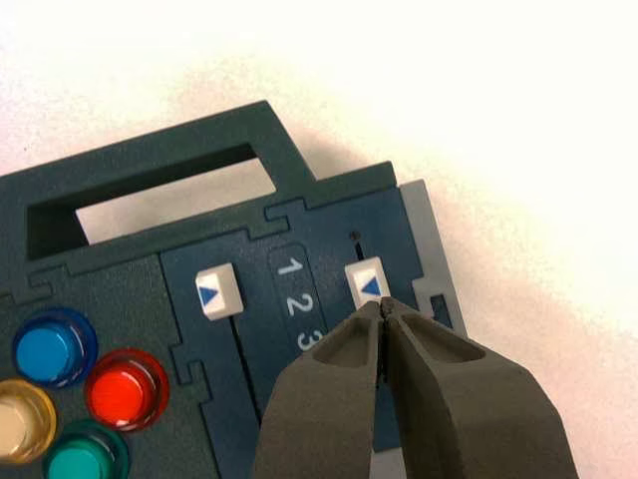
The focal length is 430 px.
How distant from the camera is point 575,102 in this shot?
9.31 inches

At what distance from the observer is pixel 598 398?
23.8cm

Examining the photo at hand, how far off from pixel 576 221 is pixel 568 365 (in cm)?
8.7

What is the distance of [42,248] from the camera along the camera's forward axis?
187 millimetres

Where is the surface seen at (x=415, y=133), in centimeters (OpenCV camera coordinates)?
(5.8, -6.3, 24.8)

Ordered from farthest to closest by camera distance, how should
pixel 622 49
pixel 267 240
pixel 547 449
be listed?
1. pixel 622 49
2. pixel 267 240
3. pixel 547 449

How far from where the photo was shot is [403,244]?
16.4cm

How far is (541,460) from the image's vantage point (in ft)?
0.22

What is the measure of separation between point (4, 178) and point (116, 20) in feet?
0.45

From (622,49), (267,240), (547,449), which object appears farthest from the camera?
(622,49)

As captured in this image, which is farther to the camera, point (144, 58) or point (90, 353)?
point (144, 58)

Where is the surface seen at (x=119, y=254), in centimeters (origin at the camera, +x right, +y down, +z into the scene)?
(-7.9, 0.6, 17.7)

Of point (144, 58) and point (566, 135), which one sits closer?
point (566, 135)

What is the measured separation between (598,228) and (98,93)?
313 millimetres

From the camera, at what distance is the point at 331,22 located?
25.3 centimetres

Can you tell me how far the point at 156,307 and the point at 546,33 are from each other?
0.843 ft

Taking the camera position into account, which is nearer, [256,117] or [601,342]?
[256,117]

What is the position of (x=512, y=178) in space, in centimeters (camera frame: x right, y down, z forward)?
(11.5, -3.6, 24.2)

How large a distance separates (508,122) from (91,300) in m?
0.23

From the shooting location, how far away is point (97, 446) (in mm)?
172

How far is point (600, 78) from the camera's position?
0.23 m

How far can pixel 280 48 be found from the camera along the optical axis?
257 millimetres
